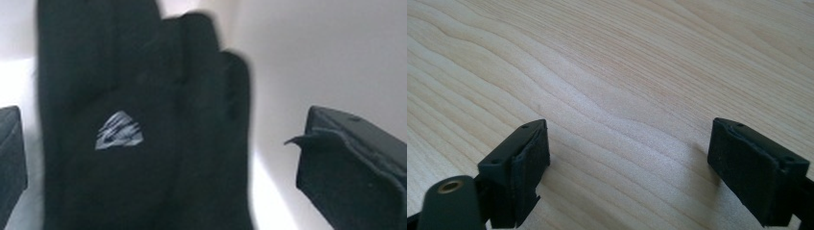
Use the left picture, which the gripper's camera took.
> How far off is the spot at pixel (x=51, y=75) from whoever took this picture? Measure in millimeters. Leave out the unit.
162
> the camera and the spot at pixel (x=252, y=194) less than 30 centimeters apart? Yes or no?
yes
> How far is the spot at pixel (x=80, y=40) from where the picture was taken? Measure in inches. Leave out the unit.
6.8
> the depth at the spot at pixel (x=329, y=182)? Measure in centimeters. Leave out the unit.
9.9
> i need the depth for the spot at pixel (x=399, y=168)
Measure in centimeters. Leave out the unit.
8.1
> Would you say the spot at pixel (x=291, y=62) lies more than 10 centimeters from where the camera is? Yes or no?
yes
